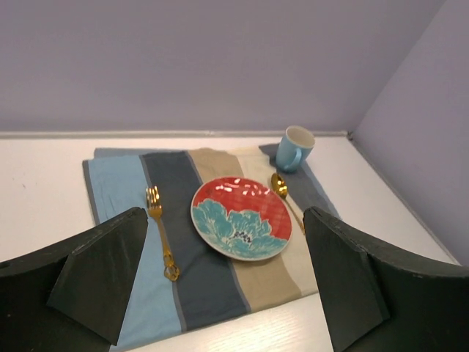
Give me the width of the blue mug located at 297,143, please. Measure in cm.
7.4 cm

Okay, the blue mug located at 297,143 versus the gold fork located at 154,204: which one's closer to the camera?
The gold fork

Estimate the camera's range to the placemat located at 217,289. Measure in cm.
49.2 cm

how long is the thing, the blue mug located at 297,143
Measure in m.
0.122 m

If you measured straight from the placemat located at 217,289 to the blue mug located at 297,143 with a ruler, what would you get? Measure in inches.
16.5 in

